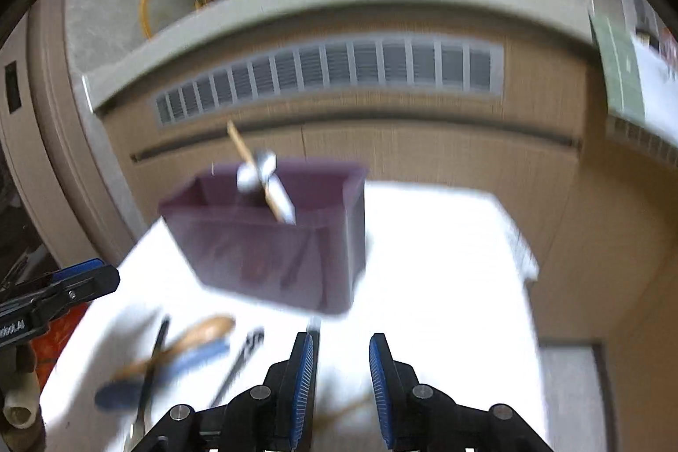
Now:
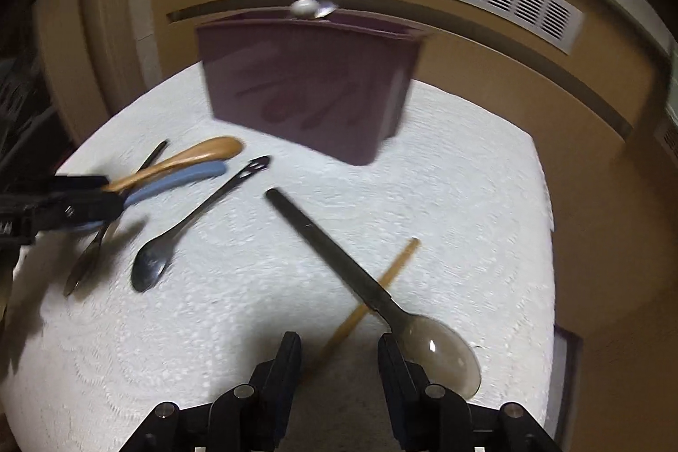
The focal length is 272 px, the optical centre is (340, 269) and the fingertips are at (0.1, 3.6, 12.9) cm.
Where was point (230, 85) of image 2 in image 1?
[206, 253]
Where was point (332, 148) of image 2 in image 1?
[312, 303]
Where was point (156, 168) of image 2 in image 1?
[167, 349]
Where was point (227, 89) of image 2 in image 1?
[205, 256]
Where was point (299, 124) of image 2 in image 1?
[278, 283]
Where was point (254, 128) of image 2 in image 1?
[241, 292]
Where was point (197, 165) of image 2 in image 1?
[202, 346]
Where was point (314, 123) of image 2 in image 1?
[291, 279]
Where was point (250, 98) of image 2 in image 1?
[228, 261]
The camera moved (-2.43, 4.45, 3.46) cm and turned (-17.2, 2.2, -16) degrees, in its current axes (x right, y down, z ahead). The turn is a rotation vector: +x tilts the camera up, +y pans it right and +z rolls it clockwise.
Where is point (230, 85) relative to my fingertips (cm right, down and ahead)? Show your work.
Match in image 1: (206, 253)
Lens distortion: too large to triangulate
Depth by eye ≈ 17.8 cm
Right of the camera ≈ -9.3 cm
Down from the camera ≈ -15.6 cm
From the fingertips = (right, down, depth) - fingertips = (-9.3, -15.6, 17.8) - (0.1, 3.6, 12.9) = (-9.4, -19.2, 4.9) cm
Would closing now pinch that exact spot? no
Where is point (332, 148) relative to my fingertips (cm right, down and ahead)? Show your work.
Match in image 1: (312, 303)
Lens distortion: too large to triangulate
Depth by eye ≈ 19.4 cm
Right of the camera ≈ -0.6 cm
Down from the camera ≈ -9.2 cm
From the fingertips = (right, down, depth) - fingertips = (-0.6, -9.2, 19.4) - (0.1, 3.6, 12.9) = (-0.7, -12.8, 6.5) cm
Would closing now pinch that exact spot? no
